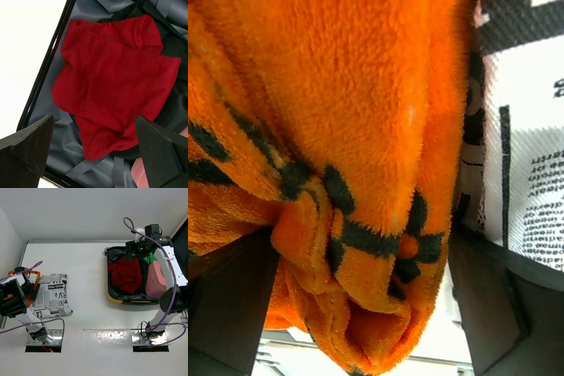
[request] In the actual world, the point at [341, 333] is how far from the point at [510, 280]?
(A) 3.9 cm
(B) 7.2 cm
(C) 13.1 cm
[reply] B
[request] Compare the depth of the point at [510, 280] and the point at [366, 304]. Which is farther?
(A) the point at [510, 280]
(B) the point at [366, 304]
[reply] B
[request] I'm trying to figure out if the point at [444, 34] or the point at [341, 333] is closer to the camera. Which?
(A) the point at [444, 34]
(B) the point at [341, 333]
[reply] A
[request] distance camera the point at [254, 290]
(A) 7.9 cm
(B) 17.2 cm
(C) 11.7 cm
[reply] C
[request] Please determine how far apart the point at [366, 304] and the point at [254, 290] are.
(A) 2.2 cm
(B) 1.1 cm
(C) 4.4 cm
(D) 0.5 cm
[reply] C
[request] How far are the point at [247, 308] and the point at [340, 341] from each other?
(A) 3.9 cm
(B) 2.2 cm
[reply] A
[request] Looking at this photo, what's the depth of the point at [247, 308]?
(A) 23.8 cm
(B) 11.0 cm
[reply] B
